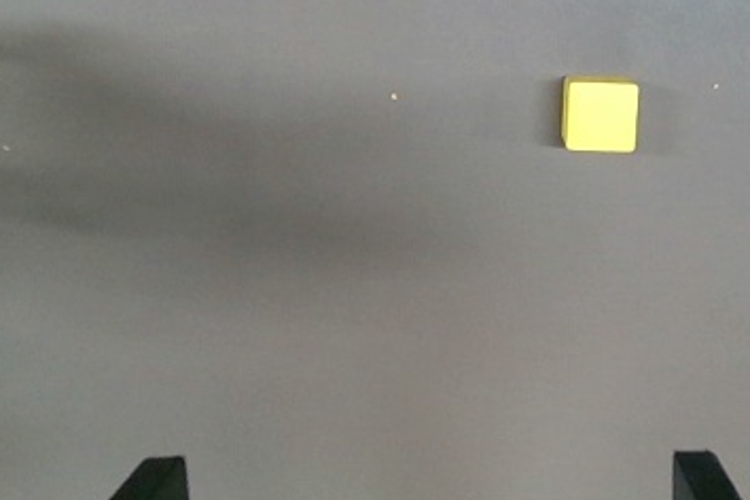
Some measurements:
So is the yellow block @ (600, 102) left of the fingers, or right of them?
The yellow block @ (600, 102)? right.
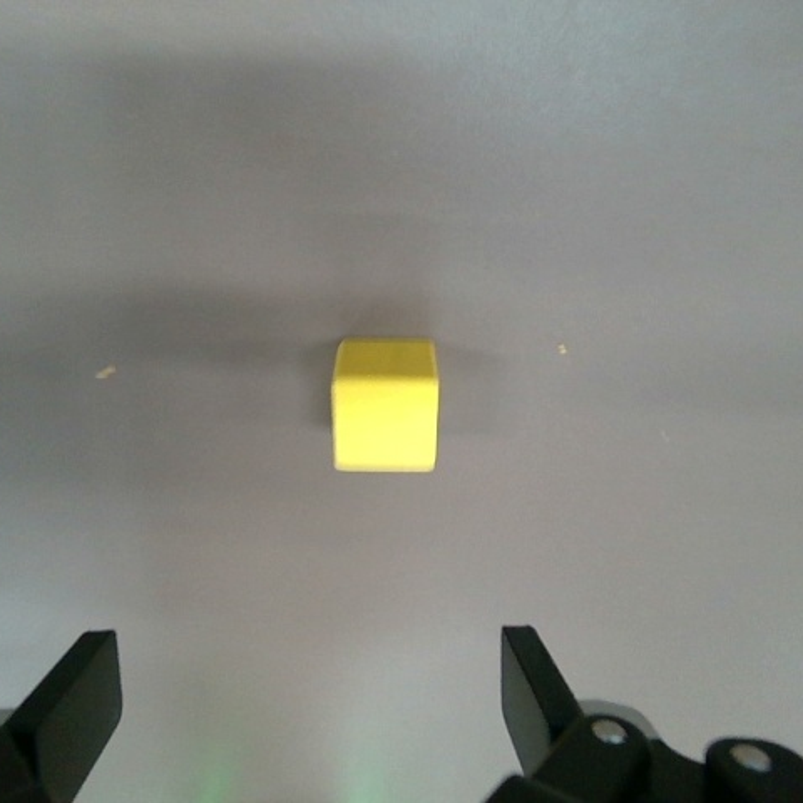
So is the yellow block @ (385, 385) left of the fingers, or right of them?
The yellow block @ (385, 385)? right.
